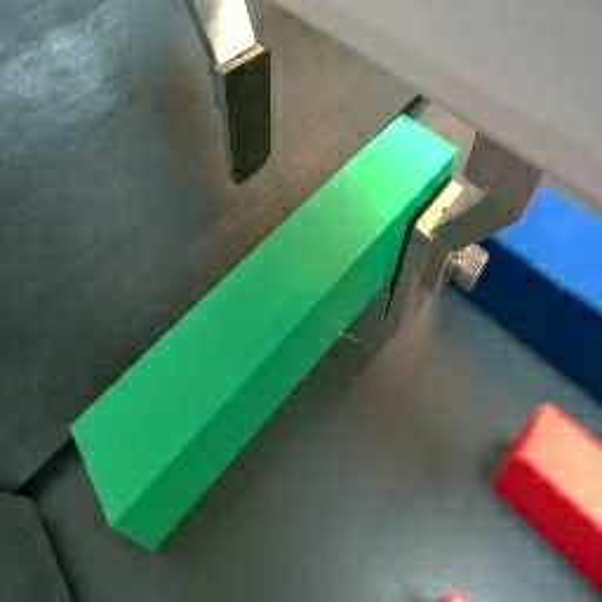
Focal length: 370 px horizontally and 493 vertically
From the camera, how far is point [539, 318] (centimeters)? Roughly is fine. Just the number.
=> 16
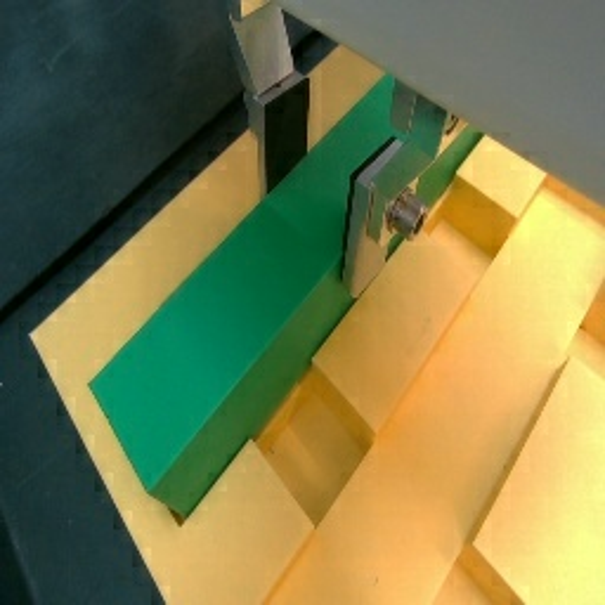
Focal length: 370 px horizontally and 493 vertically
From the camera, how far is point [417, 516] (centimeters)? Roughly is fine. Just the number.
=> 13
